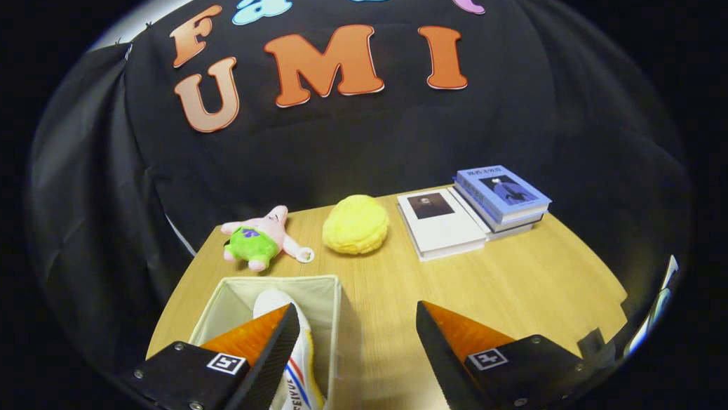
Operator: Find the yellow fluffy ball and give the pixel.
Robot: x=355, y=225
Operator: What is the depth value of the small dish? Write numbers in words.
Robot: not in the image
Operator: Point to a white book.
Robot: x=441, y=223
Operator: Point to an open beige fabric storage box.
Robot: x=321, y=286
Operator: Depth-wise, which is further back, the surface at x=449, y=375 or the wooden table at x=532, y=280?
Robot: the wooden table at x=532, y=280
